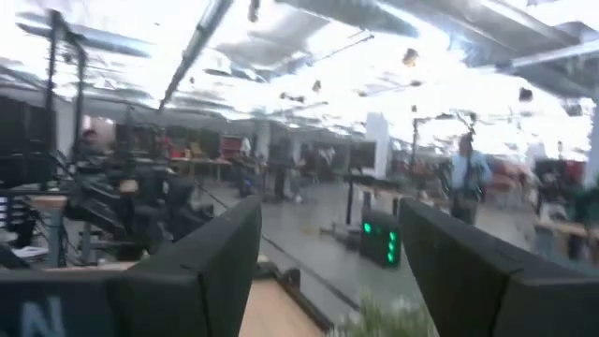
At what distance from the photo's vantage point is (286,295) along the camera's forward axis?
73.9 centimetres

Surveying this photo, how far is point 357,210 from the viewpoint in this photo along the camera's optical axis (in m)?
4.46

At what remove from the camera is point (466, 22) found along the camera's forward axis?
3.28 meters

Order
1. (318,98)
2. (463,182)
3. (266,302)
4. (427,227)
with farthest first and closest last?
1. (318,98)
2. (463,182)
3. (266,302)
4. (427,227)

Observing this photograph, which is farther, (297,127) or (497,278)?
(297,127)

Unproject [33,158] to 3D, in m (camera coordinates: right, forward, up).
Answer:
(-1.723, 1.965, 0.065)

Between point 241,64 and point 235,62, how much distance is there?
10.9cm

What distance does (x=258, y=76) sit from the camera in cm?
487.0

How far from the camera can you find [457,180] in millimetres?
3511

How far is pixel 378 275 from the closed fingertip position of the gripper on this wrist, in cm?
324.5

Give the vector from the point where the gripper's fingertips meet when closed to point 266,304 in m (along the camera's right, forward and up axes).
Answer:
(-0.082, 0.581, -0.291)

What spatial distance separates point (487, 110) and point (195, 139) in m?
4.07

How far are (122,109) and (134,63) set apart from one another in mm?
628

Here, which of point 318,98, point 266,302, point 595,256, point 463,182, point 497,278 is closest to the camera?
point 497,278

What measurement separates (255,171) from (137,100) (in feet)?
6.42

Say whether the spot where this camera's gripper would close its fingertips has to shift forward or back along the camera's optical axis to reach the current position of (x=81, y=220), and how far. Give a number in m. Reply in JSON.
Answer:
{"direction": "forward", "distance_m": 0.696}

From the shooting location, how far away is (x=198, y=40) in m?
3.83

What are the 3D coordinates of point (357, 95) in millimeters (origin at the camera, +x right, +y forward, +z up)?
(910, 4659, 1126)

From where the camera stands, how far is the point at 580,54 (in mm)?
3521

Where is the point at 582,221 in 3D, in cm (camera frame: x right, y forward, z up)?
(238.4, 252.3, -44.1)

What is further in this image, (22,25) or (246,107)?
(246,107)

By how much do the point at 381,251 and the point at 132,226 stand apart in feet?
10.29

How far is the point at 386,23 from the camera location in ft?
11.04

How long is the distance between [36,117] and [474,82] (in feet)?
15.18

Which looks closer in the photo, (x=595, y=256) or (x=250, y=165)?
(x=595, y=256)

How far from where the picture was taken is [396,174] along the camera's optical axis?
4.28 metres

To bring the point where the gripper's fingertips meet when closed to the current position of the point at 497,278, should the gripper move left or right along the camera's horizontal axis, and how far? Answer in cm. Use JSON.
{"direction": "right", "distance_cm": 3.0}
